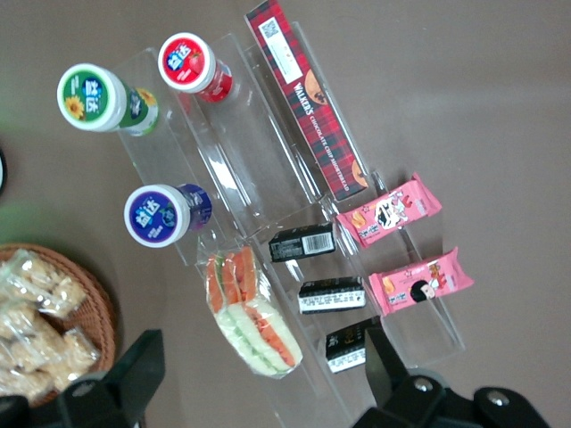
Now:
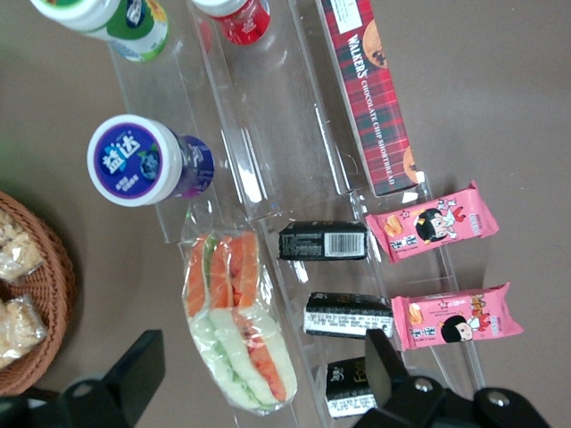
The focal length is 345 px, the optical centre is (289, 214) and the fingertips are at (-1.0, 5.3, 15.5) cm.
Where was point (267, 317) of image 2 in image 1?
[266, 305]
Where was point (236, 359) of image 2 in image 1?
[252, 338]
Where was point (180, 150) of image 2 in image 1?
[186, 201]
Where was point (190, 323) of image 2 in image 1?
[216, 317]
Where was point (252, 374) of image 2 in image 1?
[265, 347]
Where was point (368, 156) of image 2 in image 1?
[325, 172]
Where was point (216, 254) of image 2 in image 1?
[224, 268]
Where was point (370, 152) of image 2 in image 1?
[326, 169]
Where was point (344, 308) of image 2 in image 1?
[327, 290]
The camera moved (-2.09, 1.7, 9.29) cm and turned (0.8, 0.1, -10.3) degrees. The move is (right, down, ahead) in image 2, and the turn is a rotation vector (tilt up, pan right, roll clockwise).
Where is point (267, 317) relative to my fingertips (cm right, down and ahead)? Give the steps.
In image 1: (266, 305)
Lens distortion: small
With the camera's turn undone = (266, 305) rotated by (-0.8, -0.1, 10.3) degrees = (249, 304)
Parallax in x = 249 - 267 = -18 px
Pixels from centre = 249 - 289 = -40 px
Depth = (focal length * move right - pixels from centre * move ahead) / parallax = (345 * (-2.09) - (-40) * 9.29) / (-18) = (-721.05 - (-371.6)) / (-18) = -349.45 / (-18) = 19.4 cm
Right of the camera = (x - centre x) * depth / focal length = (267 - 289) * 19.4 / 345 = -1.2 cm
Down from the camera = (y - centre y) * depth / focal length = (317 - 214) * 19.4 / 345 = 5.8 cm
Offset = (right, down, depth) - fingertips = (-1.2, 5.8, 19.4) - (-1.0, 5.3, 15.5) = (-0.2, 0.5, 3.9) cm
Between the fingers? no
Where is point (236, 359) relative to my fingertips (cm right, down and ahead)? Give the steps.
In image 1: (252, 338)
Lens distortion: small
With the camera's turn undone = (252, 338) rotated by (-0.8, -0.1, 10.3) degrees = (229, 335)
Parallax in y = 335 - 359 = -24 px
Pixels from centre = 335 - 214 = 121 px
Depth = (focal length * move down - pixels from centre * move ahead) / parallax = (345 * 1.7 - 121 * 9.29) / (-24) = (586.5 - 1124.09) / (-24) = -537.59 / (-24) = 22.4 cm
Right of the camera = (x - centre x) * depth / focal length = (236 - 289) * 22.4 / 345 = -3.4 cm
Down from the camera = (y - centre y) * depth / focal length = (359 - 214) * 22.4 / 345 = 9.4 cm
Offset = (right, down, depth) - fingertips = (-3.4, 9.4, 22.4) - (-1.0, 5.3, 15.5) = (-2.4, 4.1, 6.9) cm
Between the fingers? no
